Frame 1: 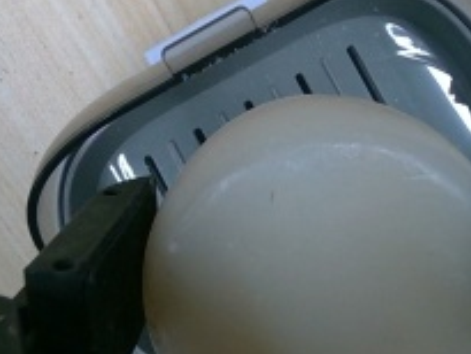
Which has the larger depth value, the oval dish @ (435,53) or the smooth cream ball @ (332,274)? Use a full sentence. For the oval dish @ (435,53) versus the smooth cream ball @ (332,274), the deeper object is the oval dish.
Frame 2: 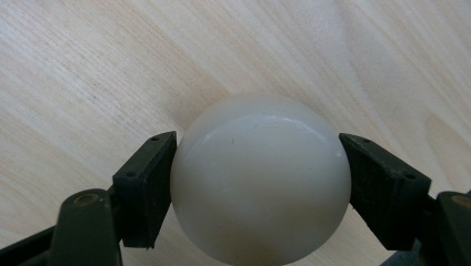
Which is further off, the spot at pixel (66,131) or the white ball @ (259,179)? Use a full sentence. Between the white ball @ (259,179) and the spot at pixel (66,131), the one that lies farther from the camera is the spot at pixel (66,131).
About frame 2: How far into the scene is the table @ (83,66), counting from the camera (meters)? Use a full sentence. Looking through the camera, the table @ (83,66) is about 0.116 meters away.
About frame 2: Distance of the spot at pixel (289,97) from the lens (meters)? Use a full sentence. From where the picture was taken, the spot at pixel (289,97) is about 0.126 meters away.
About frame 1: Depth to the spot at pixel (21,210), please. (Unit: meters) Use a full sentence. Measured from the camera, the spot at pixel (21,210) is 0.176 meters away.
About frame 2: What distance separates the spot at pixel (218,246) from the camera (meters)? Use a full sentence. Along the camera's viewing axis, the spot at pixel (218,246) is 0.078 meters out.
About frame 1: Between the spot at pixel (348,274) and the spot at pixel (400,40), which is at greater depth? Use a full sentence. Ranking the spot at pixel (348,274) and the spot at pixel (400,40) by depth, the farther comes out as the spot at pixel (400,40).
